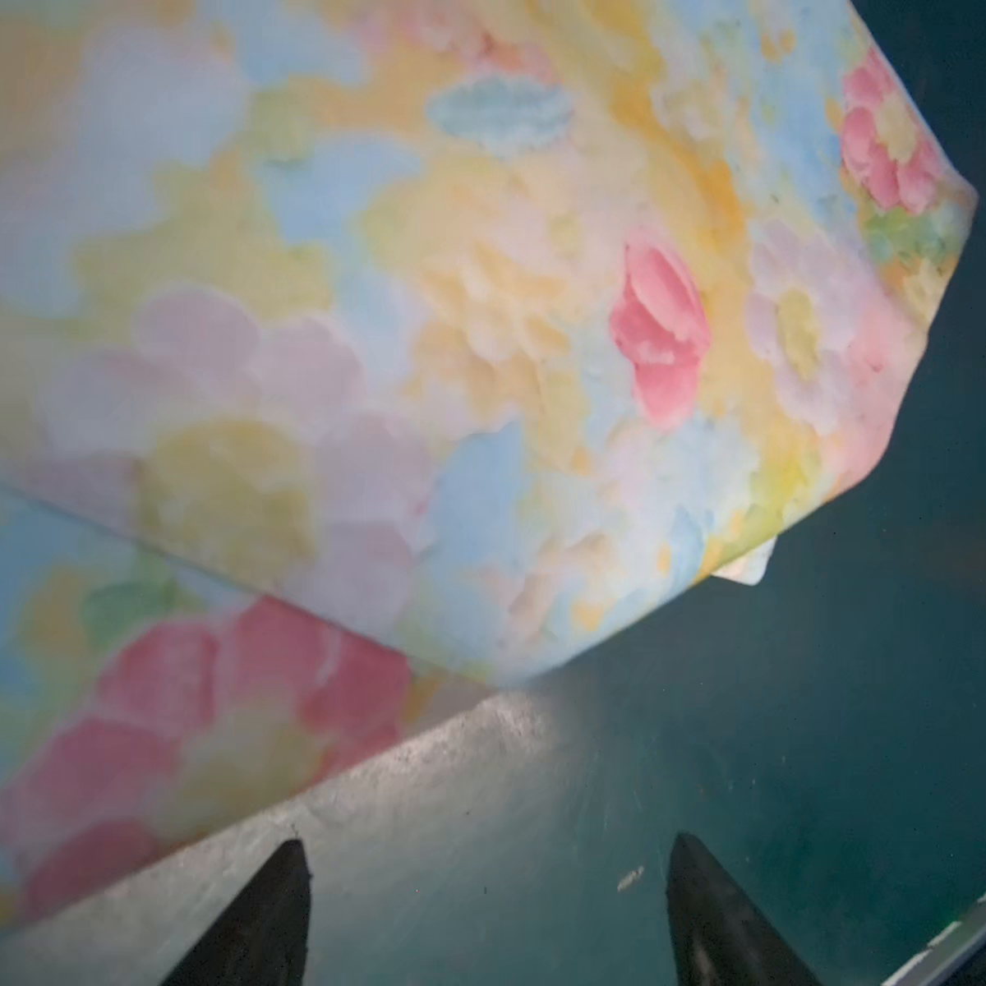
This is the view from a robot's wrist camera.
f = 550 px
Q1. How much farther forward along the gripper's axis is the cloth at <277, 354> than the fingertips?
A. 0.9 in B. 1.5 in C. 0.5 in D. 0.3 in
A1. A. 0.9 in

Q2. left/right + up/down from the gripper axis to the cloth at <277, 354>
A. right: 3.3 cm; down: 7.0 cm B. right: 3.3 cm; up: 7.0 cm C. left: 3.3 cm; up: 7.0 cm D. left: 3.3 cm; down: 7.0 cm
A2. C. left: 3.3 cm; up: 7.0 cm

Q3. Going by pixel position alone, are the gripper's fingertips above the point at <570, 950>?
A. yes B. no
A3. A. yes

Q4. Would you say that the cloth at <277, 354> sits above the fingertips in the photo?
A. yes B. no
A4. A. yes

